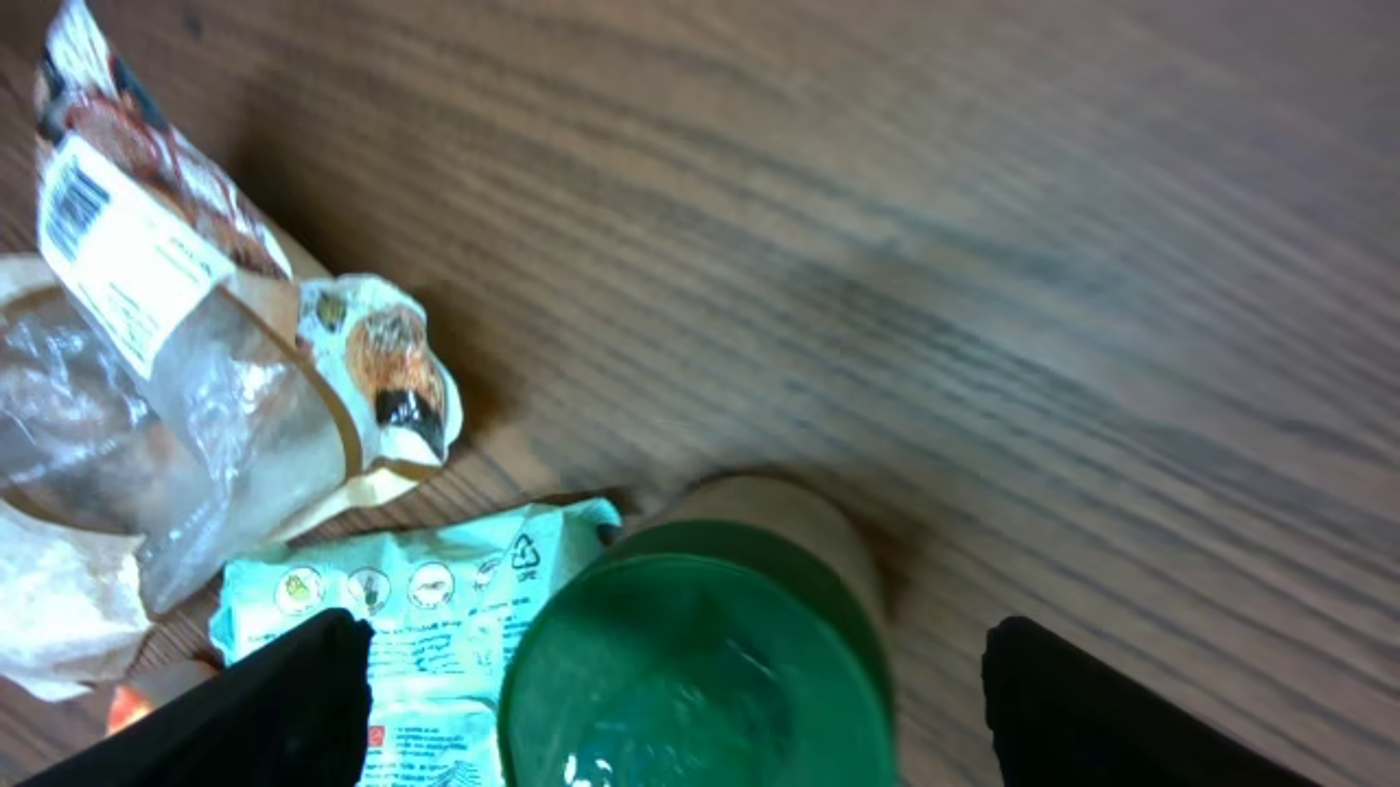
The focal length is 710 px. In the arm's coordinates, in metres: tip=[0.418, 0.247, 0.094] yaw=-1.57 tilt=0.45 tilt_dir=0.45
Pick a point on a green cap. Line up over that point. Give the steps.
Green cap: pixel (698, 670)
Going straight down, the gripper lands at: (710, 617)
Error right in the image: about -0.001 m
Error up in the image: about -0.007 m
Image right, in the arm's axes = (cos(yaw), sin(yaw)) = (cos(-1.57), sin(-1.57)) = (0.001, -1.000)
Image up, in the arm's axes = (-sin(yaw), cos(yaw)) = (1.000, 0.001)
Move = error right * image right + error up * image up = -0.001 * (0.001, -1.000) + (-0.007) * (1.000, 0.001) = (-0.007, 0.001) m
Target = tip + move = (0.418, 0.247) + (-0.007, 0.001) = (0.411, 0.248) m
Distance to move = sqrt((-0.007)^2 + 0.001^2) = 0.007 m
Lined up to begin with (within 0.02 m)? 0.007 < 0.02, so yes
